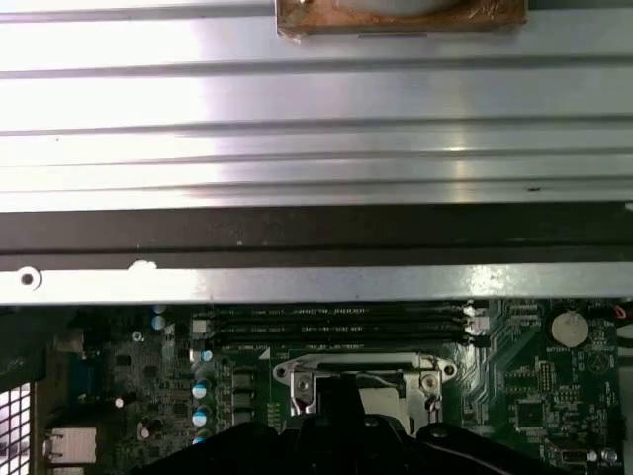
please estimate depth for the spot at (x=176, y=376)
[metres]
0.221 metres.
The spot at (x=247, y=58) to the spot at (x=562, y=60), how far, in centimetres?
They're about 20.5 centimetres apart.
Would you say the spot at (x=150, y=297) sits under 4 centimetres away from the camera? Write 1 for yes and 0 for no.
0
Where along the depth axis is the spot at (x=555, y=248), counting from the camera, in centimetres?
That's 7.4 centimetres.
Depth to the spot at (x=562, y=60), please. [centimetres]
25.4 centimetres or so.
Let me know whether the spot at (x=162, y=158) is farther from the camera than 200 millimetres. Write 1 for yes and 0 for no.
1
